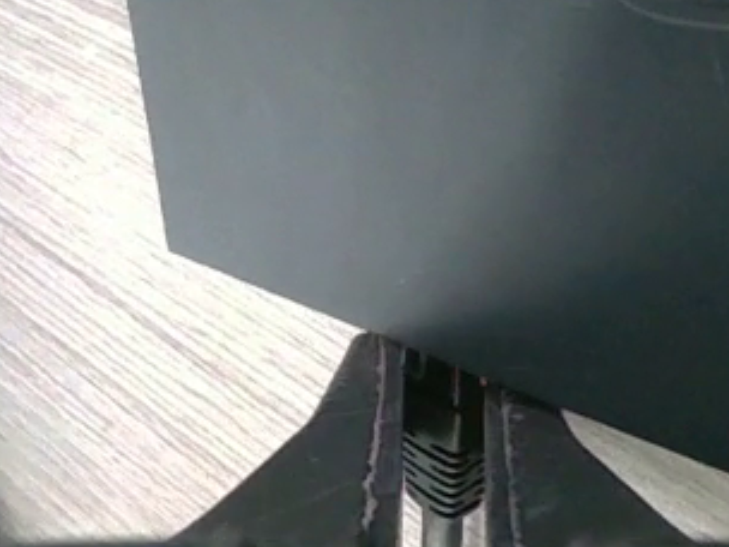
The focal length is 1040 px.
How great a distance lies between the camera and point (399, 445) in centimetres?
10.8

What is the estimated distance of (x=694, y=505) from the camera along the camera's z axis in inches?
5.35

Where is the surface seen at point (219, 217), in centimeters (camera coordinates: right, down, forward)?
(-1.9, -0.8, 14.3)

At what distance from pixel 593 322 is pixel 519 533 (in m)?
0.029

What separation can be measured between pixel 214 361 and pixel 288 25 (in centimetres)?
10.3

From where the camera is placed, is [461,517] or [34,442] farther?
[34,442]

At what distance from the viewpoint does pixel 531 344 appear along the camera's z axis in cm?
11.2

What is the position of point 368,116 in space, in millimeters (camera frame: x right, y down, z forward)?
(1, -17, 115)

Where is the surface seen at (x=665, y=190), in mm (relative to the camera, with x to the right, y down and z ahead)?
(28, -8, 92)

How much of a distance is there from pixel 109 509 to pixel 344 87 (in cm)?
18.8

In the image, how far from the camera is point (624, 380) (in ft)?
0.342

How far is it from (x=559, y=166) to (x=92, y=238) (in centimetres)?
14.6

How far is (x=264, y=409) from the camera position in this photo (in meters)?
0.203

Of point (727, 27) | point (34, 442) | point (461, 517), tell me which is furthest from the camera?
point (34, 442)

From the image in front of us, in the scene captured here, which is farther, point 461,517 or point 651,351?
point 461,517

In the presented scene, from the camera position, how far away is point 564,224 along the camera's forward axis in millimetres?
102

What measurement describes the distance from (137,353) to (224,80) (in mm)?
112

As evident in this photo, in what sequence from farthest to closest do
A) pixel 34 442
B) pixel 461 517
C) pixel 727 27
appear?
pixel 34 442 > pixel 461 517 > pixel 727 27

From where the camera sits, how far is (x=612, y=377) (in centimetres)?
10.5

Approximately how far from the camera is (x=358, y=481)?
0.095 m

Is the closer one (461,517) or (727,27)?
(727,27)

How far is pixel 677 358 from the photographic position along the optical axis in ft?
0.323

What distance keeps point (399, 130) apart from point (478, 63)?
0.58 inches
